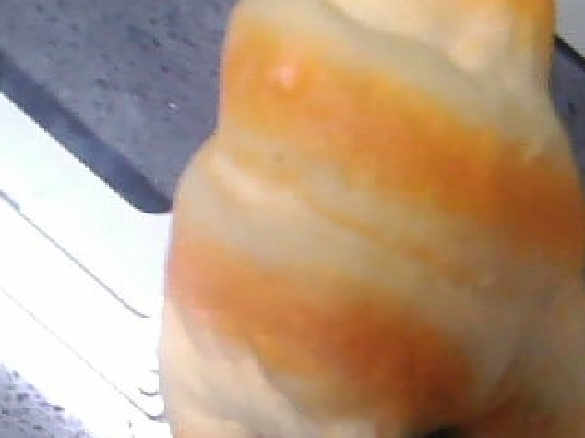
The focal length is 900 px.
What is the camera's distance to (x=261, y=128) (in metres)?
0.105

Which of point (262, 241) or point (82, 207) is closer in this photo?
point (262, 241)

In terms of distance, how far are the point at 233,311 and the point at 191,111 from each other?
18.7cm

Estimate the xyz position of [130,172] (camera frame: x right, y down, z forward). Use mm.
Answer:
(-49, -14, 281)

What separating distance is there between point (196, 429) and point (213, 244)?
24mm

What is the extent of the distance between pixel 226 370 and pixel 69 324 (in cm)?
17.8

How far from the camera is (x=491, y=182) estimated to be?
100mm

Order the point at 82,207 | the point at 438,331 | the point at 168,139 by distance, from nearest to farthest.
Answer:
the point at 438,331, the point at 82,207, the point at 168,139

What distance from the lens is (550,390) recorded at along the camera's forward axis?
11.0cm

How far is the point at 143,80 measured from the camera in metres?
0.283

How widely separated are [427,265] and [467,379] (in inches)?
0.55

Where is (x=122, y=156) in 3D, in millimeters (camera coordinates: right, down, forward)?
(-51, -19, 281)

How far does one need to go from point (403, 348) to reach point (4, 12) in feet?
0.744

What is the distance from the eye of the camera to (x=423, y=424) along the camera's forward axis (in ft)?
0.326

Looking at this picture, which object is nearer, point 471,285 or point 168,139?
point 471,285

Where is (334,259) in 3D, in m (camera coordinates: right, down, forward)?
(0.005, 0.004, 0.098)

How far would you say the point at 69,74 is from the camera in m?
0.284

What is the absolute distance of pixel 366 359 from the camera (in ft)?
0.314

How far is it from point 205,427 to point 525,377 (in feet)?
0.128

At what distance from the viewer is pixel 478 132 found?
0.100 m

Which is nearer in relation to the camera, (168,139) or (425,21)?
(425,21)

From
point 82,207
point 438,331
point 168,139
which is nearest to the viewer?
point 438,331

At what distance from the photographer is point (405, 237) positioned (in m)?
0.097
